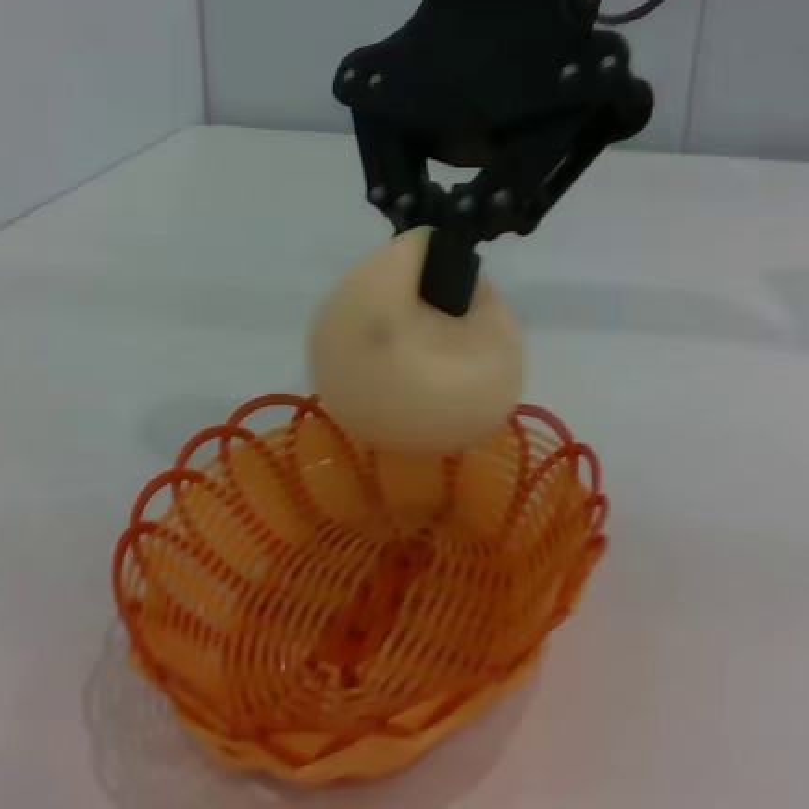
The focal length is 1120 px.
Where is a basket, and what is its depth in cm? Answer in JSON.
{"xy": [332, 600], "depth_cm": 34.7}
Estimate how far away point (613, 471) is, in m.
0.45
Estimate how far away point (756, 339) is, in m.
0.56
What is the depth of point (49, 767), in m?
0.31
